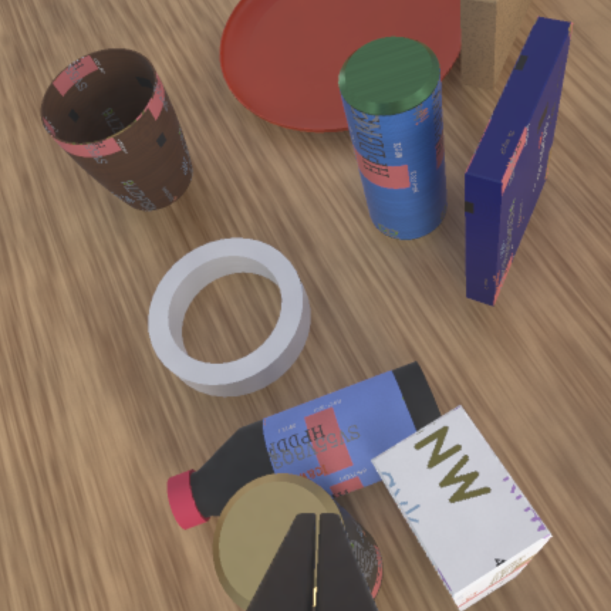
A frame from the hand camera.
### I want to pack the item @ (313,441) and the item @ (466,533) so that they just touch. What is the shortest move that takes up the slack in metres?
around 0.019 meters

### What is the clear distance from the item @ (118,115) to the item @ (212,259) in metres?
around 0.060 meters

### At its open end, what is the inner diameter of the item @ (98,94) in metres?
around 0.078 meters

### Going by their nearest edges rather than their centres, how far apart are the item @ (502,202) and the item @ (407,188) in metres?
around 0.034 meters

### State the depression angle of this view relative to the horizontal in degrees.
around 62 degrees

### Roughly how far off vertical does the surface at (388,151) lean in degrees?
around 0 degrees

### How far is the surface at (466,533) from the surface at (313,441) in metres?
around 0.157 meters

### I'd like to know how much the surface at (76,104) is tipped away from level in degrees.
around 86 degrees

